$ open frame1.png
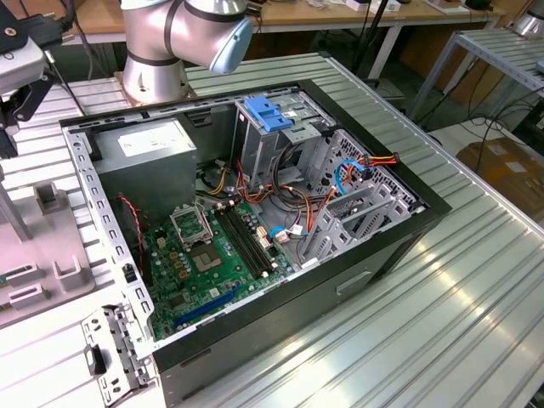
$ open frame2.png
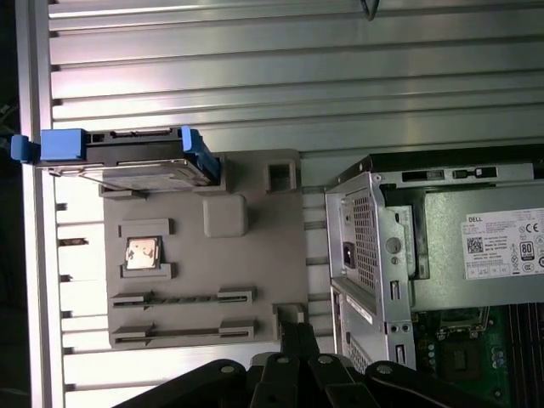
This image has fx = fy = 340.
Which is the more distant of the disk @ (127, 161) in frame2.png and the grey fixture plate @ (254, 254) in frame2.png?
the grey fixture plate
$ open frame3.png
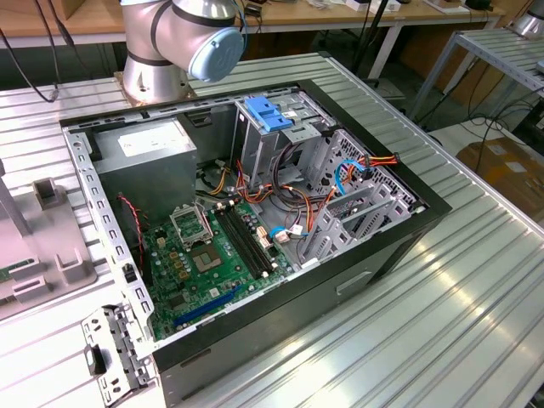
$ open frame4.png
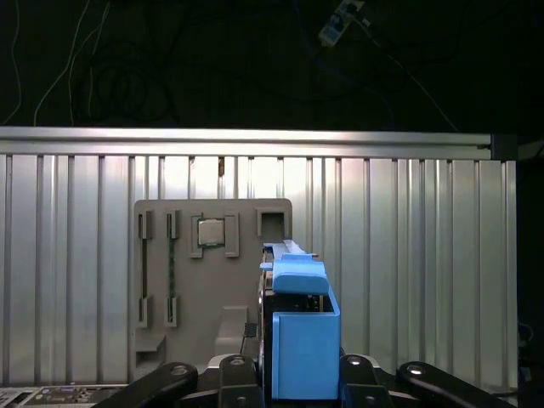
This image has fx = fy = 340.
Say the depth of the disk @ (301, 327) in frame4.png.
104 mm
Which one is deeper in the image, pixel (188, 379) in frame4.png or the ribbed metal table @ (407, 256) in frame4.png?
the ribbed metal table @ (407, 256) in frame4.png
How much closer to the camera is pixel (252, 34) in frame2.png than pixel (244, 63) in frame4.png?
913 mm
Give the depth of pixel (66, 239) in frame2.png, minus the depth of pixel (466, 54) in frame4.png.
-984 mm
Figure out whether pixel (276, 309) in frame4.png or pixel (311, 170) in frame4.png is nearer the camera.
pixel (276, 309) in frame4.png
